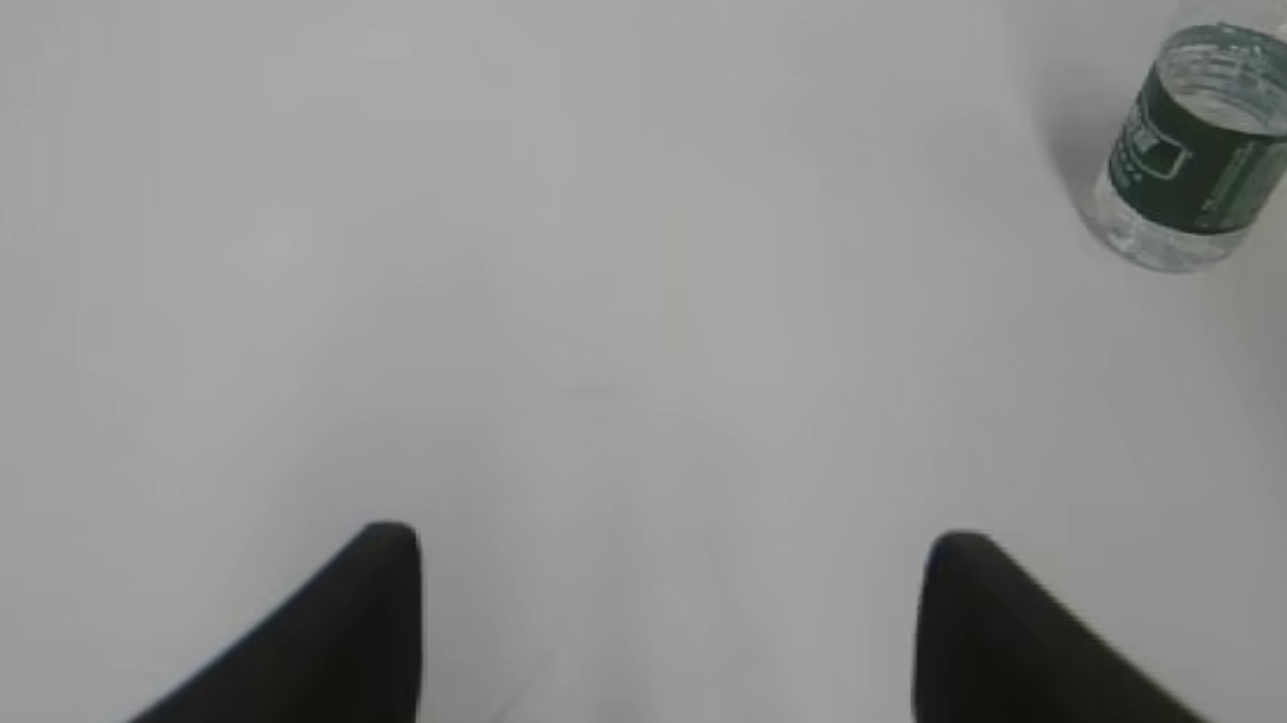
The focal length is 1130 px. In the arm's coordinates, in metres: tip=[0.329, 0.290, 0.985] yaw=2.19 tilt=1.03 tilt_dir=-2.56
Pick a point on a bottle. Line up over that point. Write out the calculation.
Bottle: at (1265, 42)
Where the gripper would land: below the picture
Error right in the picture: about 0.190 m
Error up in the picture: about 0.235 m
Picture right, in the arm's axes = (cos(yaw), sin(yaw)) = (cos(2.19), sin(2.19)) = (-0.580, 0.814)
Picture up, in the arm's axes = (-sin(yaw), cos(yaw)) = (-0.814, -0.580)
Move = error right * picture right + error up * picture up = 0.190 * (-0.580, 0.814) + 0.235 * (-0.814, -0.580) = (-0.301, 0.018) m
New position = tip + move = (0.329, 0.290) + (-0.301, 0.018) = (0.028, 0.308) m
Length of the move = sqrt((-0.301)^2 + 0.018^2) = 0.302 m
Already lined up (within 0.02 m)? 0.302 >= 0.02, so no
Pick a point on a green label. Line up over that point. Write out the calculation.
Green label: at (1193, 174)
Where the gripper would land: below the picture
Error right in the picture: about 0.186 m
Error up in the picture: about 0.227 m
Picture right, in the arm's axes = (cos(yaw), sin(yaw)) = (cos(2.19), sin(2.19)) = (-0.580, 0.814)
Picture up, in the arm's axes = (-sin(yaw), cos(yaw)) = (-0.814, -0.580)
Move = error right * picture right + error up * picture up = 0.186 * (-0.580, 0.814) + 0.227 * (-0.814, -0.580) = (-0.293, 0.020) m
New position = tip + move = (0.329, 0.290) + (-0.293, 0.020) = (0.036, 0.310) m
Length of the move = sqrt((-0.293)^2 + 0.020^2) = 0.294 m
Already lined up (within 0.02 m)? 0.294 >= 0.02, so no
